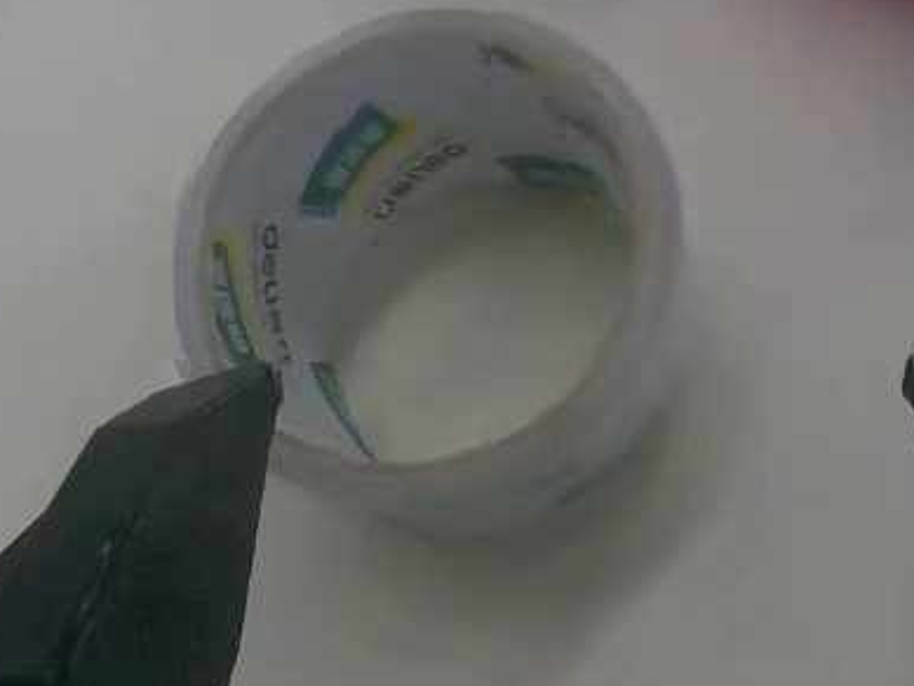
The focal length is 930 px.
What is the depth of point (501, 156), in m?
0.184
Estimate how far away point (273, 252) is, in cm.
17.2
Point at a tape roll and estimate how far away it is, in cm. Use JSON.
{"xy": [414, 109], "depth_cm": 17.2}
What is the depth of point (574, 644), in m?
0.167
